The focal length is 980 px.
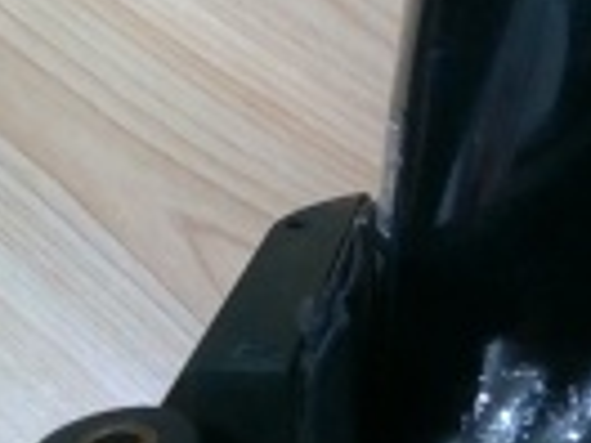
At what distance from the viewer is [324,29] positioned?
0.673 ft

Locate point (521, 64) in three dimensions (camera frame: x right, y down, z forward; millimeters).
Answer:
(18, -12, 74)

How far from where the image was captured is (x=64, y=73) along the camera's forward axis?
0.755 ft

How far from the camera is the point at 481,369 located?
0.258 ft

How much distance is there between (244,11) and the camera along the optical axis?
213 mm

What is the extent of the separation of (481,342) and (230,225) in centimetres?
13.8

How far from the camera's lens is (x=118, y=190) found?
0.22m

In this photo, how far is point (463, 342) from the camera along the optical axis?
7.9 centimetres

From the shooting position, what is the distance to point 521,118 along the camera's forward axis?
75mm

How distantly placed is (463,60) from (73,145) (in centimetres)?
16.3

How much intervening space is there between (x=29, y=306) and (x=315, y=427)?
16.9 centimetres

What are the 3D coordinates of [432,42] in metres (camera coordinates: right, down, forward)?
(0.011, -0.015, 0.079)

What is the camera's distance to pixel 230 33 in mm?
214

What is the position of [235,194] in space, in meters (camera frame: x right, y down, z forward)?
(-0.011, -0.006, 0.213)

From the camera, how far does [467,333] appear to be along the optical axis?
79mm
